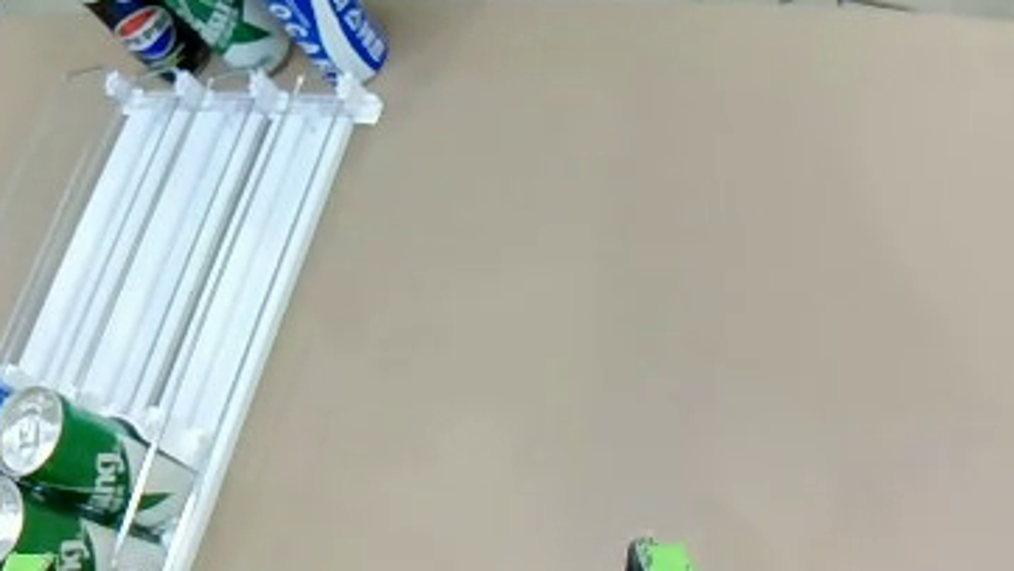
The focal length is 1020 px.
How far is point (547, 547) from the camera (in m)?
0.520
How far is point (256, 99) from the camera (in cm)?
73.8
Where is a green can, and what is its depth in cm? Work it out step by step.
Pixel: (77, 454)
Edge pixels: (68, 501), (111, 419)
Apparent span = sqrt((111 - 68)^2 + (501 - 419)^2) = 93 px
Physical span ≈ 5.2 cm
Distance from the camera = focal length * physical span / apparent span = 1020 * 5.2 / 93 = 57.0 cm
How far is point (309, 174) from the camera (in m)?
0.696
